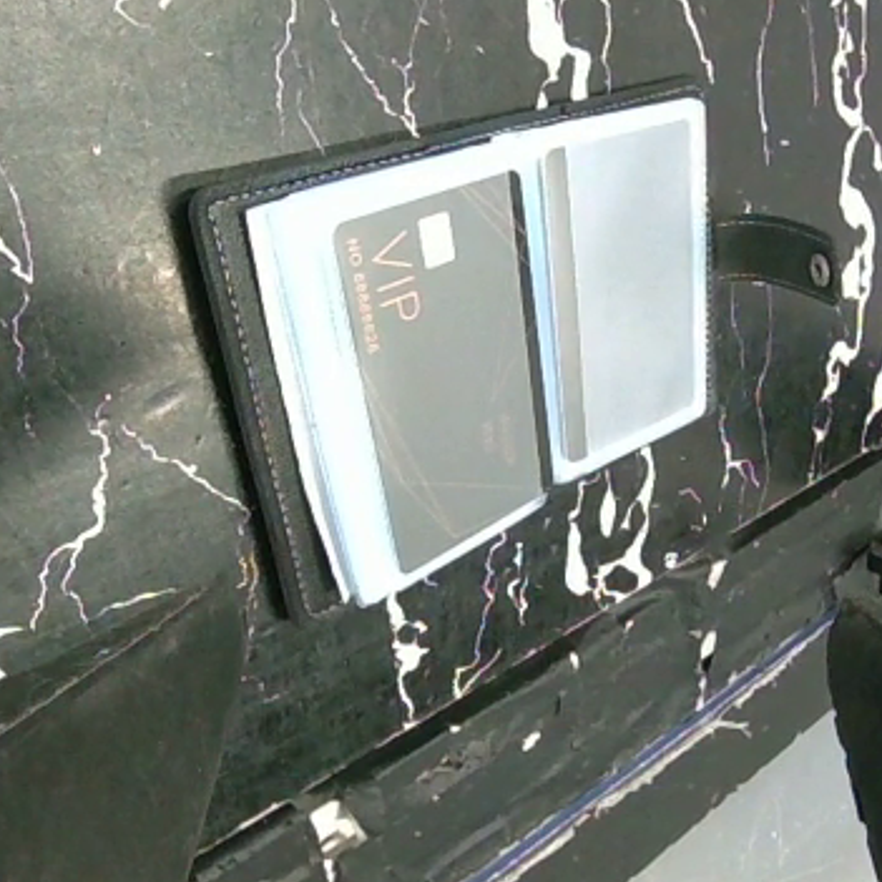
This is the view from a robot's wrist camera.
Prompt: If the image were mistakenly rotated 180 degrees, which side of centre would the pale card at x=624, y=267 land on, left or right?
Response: left

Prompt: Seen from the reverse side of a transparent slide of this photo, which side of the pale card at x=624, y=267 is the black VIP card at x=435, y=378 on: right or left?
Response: right

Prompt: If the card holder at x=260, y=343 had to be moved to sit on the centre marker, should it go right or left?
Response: right

